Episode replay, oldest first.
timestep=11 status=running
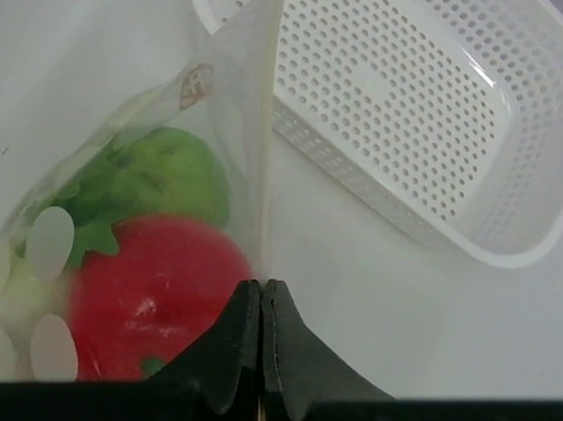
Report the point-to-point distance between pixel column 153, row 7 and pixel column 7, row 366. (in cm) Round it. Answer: About 28 cm.
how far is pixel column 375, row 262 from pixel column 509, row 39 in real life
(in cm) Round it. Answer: About 24 cm.
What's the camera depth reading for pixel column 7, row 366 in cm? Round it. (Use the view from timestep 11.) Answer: About 31 cm.
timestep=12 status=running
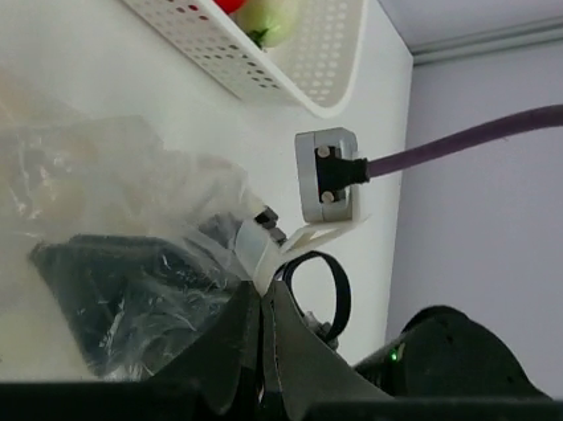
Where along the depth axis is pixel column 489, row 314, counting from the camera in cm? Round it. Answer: About 76 cm.
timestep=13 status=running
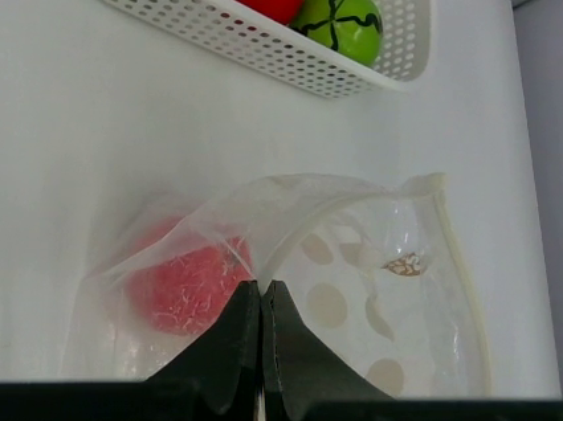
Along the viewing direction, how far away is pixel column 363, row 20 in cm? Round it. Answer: About 43 cm.
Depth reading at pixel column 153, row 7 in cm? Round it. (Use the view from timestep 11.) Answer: About 41 cm.
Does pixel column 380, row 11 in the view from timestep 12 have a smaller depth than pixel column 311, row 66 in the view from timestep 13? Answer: No.
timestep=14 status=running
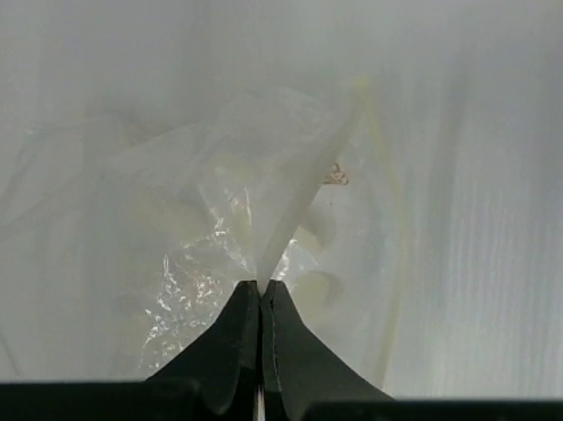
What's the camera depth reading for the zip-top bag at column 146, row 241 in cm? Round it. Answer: About 32 cm.
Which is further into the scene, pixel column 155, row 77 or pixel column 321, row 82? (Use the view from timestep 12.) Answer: Pixel column 321, row 82.
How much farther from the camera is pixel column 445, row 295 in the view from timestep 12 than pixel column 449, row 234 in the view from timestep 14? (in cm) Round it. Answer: 53 cm.
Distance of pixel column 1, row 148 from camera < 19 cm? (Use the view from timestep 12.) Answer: No.
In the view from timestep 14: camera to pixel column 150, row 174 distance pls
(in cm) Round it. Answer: About 32 cm.
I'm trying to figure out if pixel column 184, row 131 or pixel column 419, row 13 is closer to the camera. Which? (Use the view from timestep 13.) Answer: Pixel column 184, row 131.
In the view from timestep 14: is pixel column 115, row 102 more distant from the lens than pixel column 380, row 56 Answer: Yes.
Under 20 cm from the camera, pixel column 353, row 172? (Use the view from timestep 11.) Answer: No.
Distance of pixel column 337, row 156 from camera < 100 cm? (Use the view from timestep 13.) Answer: Yes.
